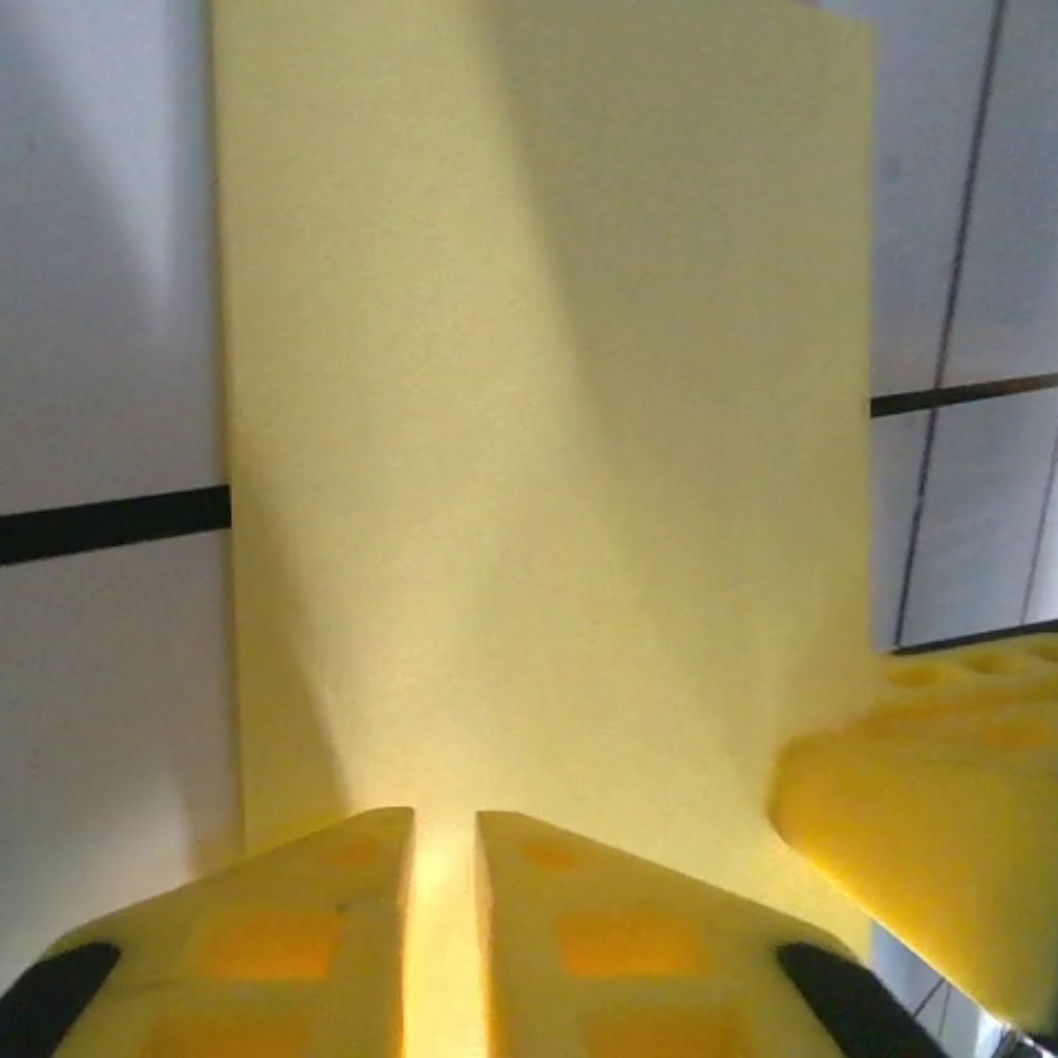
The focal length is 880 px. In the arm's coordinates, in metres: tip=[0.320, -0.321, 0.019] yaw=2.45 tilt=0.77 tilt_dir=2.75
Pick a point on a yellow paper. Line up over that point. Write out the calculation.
Yellow paper: at (545, 247)
Where the gripper would land: (387, 816)
Offset right in the picture ≈ 0.023 m
Offset up in the picture ≈ 0.063 m
Picture right, in the arm's axes = (cos(yaw), sin(yaw)) = (cos(2.45), sin(2.45)) = (-0.770, 0.638)
Picture up, in the arm's axes = (-sin(yaw), cos(yaw)) = (-0.638, -0.770)
Move = offset right × picture right + offset up × picture up = 0.023 × (-0.770, 0.638) + 0.063 × (-0.638, -0.770) = (-0.058, -0.034) m
New position = tip + move = (0.320, -0.321) + (-0.058, -0.034) = (0.262, -0.355) m
Distance to move = √((-0.058)² + (-0.034)²) = 0.067 m
Lined up already (within 0.02 m)? 0.067 ≥ 0.02, so no
